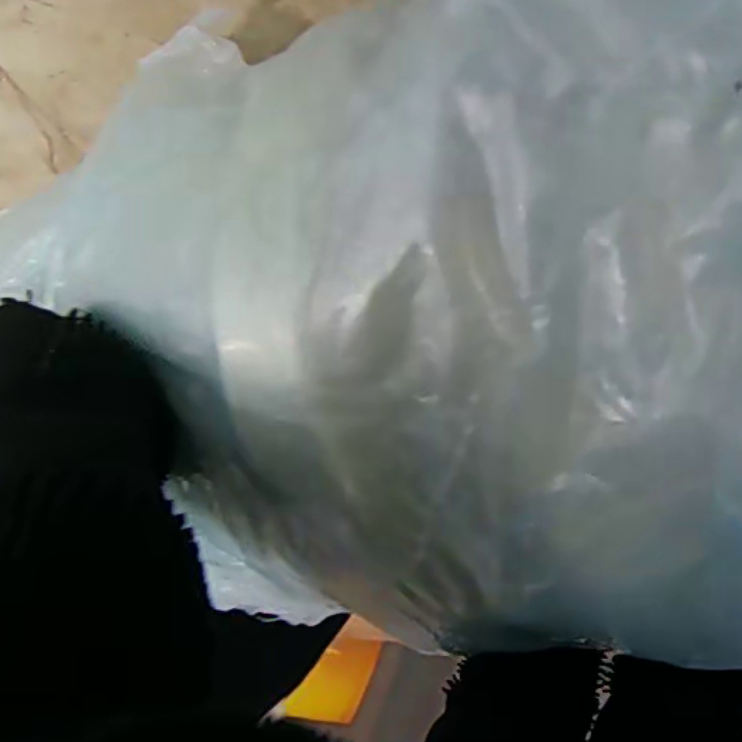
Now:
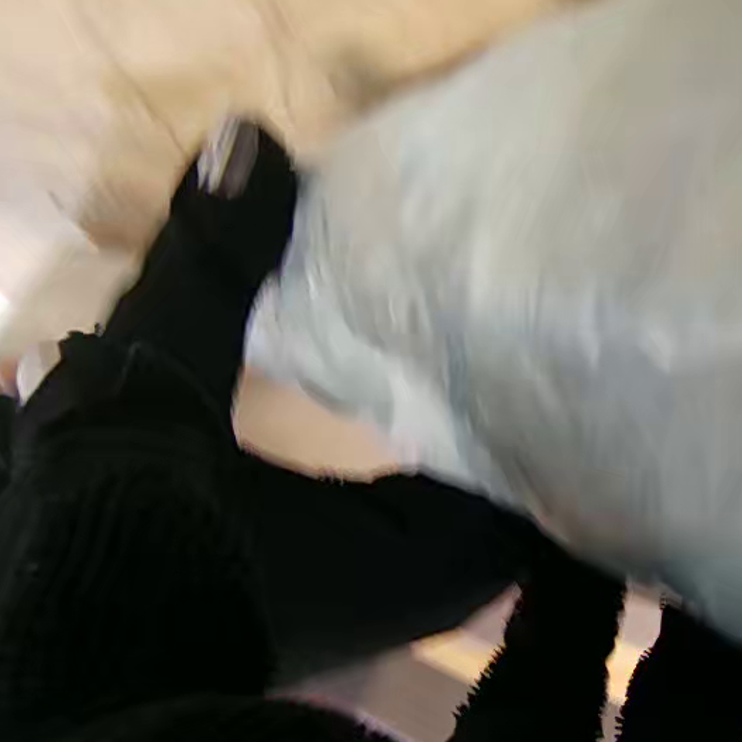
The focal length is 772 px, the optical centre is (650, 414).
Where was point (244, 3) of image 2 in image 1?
[18, 114]
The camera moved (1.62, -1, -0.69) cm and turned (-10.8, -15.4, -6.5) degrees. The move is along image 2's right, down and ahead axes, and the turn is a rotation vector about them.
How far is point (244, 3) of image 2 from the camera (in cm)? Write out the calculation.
Match in image 1: (18, 114)
Lens distortion: too large to triangulate
Depth by eye ~ 17.1 cm
